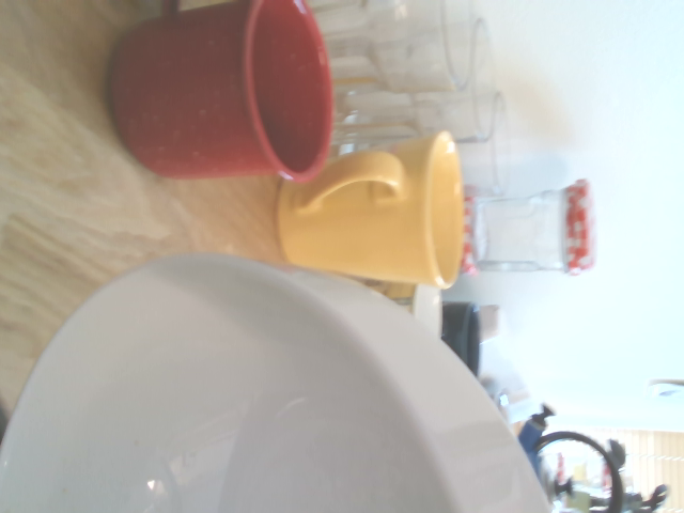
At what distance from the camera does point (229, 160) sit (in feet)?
0.960

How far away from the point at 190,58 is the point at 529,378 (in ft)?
2.408

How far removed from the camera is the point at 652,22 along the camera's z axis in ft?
1.610

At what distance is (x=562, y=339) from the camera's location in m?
0.805

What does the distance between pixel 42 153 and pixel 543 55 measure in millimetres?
400

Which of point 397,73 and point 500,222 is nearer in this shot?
point 397,73

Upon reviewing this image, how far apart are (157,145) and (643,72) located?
1.321 ft

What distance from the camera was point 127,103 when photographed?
11.77 inches

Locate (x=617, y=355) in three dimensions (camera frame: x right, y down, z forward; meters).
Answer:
(0.336, 0.127, 0.804)

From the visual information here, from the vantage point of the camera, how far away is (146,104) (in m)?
0.294

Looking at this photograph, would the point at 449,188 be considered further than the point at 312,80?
Yes

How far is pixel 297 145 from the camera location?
339 mm

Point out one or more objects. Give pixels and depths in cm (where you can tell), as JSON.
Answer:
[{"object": "red mug", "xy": [223, 90], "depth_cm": 27.1}, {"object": "bowl", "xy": [268, 395]}, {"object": "yellow mug", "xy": [375, 215], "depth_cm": 40.4}]

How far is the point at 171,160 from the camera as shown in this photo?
1.017ft

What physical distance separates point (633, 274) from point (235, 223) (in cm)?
47.1

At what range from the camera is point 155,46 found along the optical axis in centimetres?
29.0

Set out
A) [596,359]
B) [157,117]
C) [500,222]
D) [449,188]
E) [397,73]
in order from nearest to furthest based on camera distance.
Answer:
[157,117], [397,73], [449,188], [500,222], [596,359]

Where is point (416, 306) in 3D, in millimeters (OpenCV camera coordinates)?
(55, 41, 493)
